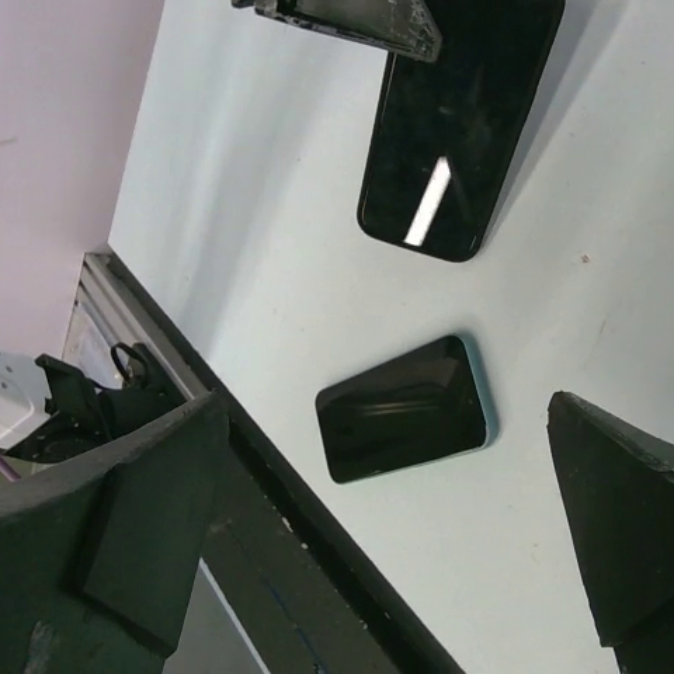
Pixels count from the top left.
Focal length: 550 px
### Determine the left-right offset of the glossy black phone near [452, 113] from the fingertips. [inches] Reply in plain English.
The lateral offset of the glossy black phone near [452, 113] from the gripper fingertips is 1.3 inches right.

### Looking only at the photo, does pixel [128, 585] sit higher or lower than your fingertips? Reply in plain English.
In the photo, pixel [128, 585] appears lower than the fingertips.

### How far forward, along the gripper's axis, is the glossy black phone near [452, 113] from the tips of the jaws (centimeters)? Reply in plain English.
Depth-wise, along the approach, the glossy black phone near [452, 113] lies in front of the fingers by 20.0 centimeters.

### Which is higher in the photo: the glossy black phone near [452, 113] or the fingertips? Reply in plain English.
The glossy black phone near [452, 113] is higher in the photo.

